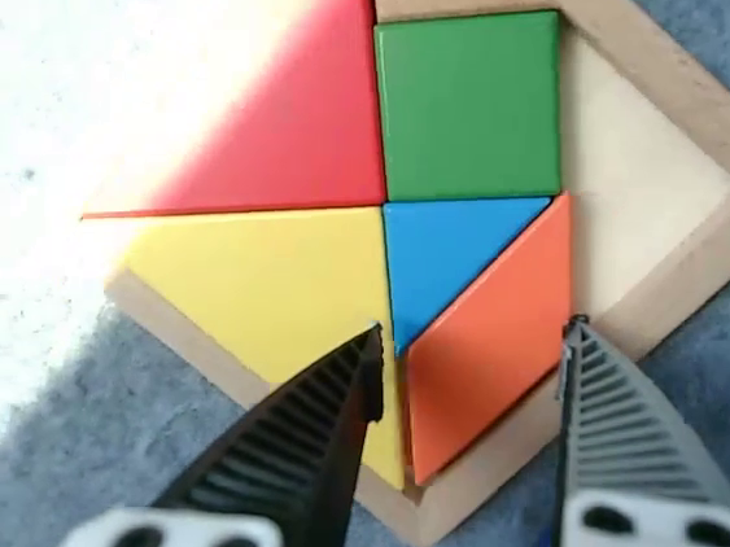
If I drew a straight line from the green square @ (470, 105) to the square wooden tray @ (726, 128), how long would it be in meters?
0.050 m
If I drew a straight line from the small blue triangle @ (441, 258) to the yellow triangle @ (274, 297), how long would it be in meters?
0.040 m
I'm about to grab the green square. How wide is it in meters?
0.035 m
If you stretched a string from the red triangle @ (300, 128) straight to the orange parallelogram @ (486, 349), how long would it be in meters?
0.061 m
